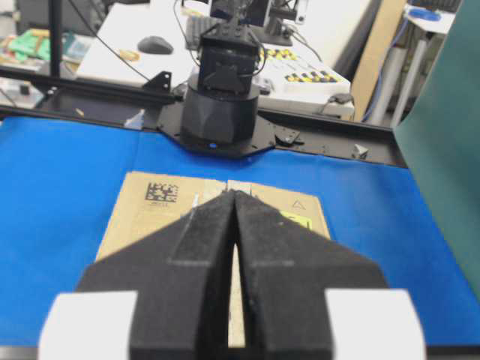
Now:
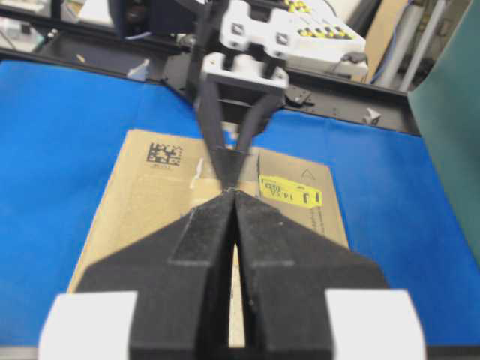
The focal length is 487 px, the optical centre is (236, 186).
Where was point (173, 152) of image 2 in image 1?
[170, 190]
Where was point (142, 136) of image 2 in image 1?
[141, 177]
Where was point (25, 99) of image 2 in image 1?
[28, 151]
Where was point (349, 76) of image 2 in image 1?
[338, 117]
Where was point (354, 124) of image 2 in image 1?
[342, 160]
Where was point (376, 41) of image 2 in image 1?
[363, 84]
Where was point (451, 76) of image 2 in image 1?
[432, 109]
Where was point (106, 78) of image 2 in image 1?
[104, 128]
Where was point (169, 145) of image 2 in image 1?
[166, 184]
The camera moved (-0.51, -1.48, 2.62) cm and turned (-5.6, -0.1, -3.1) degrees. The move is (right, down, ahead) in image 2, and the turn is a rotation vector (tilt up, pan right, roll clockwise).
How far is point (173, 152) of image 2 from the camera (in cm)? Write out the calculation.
Same point in image 1: (170, 190)
Lens distortion: small
Corrected for the turn = (170, 190) rotated by (5.6, 0.1, 3.1) degrees = (172, 139)
Disparity in y = 139 - 152 = -13 px
Pixels from centre = 139 - 186 = -47 px
Depth = (focal length × move down - pixels from centre × move ahead) / disparity = (487 × (-1.48) - (-47) × 2.62) / (-13) = (-720.76 - (-123.14)) / (-13) = -597.62 / (-13) = 46.0 cm
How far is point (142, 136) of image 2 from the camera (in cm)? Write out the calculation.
Same point in image 1: (141, 177)
Lens distortion: small
Corrected for the turn = (141, 177) rotated by (5.6, 0.1, 3.1) degrees = (143, 124)
Disparity in y = 124 - 136 = -12 px
Pixels from centre = 124 - 186 = -62 px
Depth = (focal length × move down - pixels from centre × move ahead) / disparity = (487 × (-1.48) - (-62) × 2.62) / (-12) = (-720.76 - (-162.44)) / (-12) = -558.32 / (-12) = 46.5 cm
